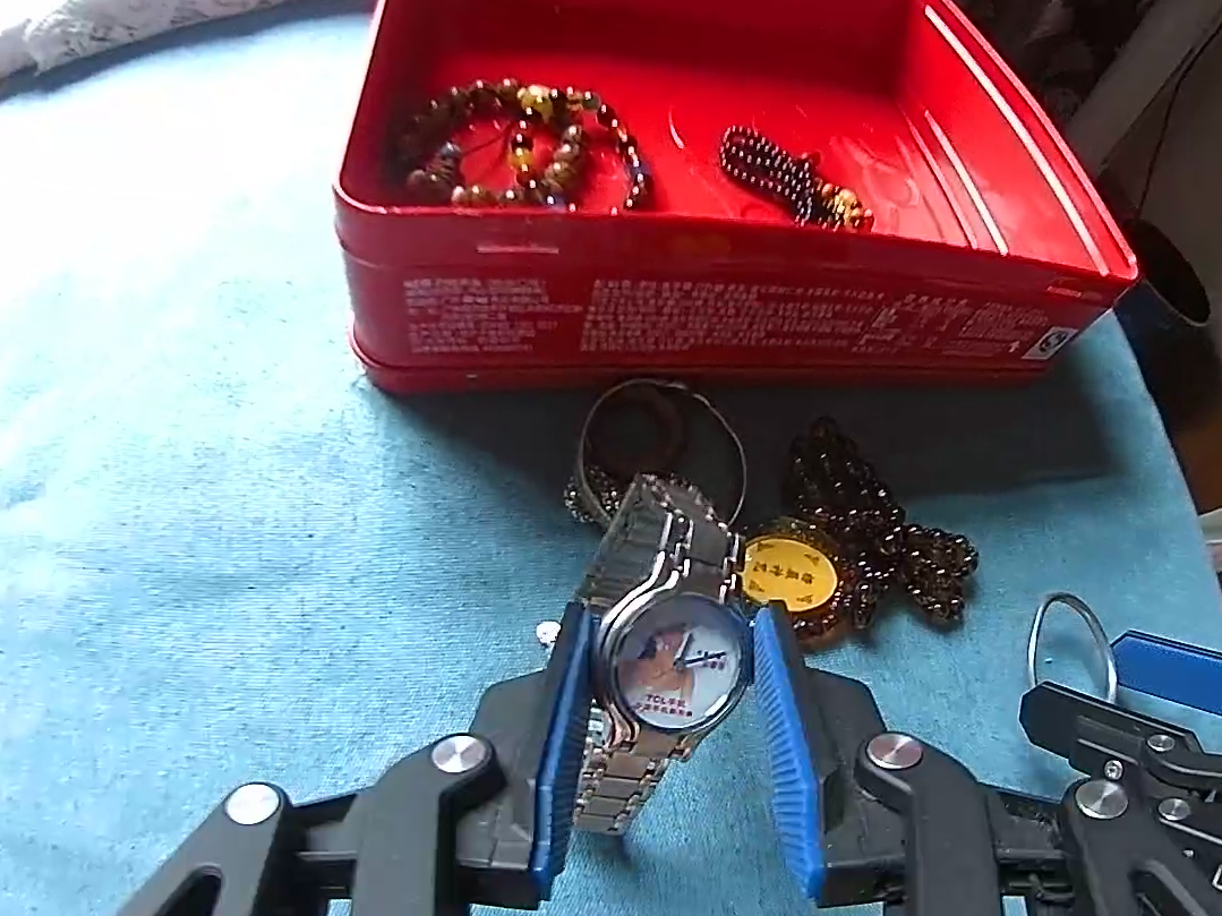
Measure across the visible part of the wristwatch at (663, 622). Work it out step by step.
Actual span ~ 5.6 cm
Opposite edges: (662, 774), (665, 478)
Apparent span = sqrt((665 - 662)**2 + (774 - 478)**2) = 296 px
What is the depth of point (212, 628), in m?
0.139
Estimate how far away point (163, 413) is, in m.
0.158
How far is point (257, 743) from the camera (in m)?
0.130
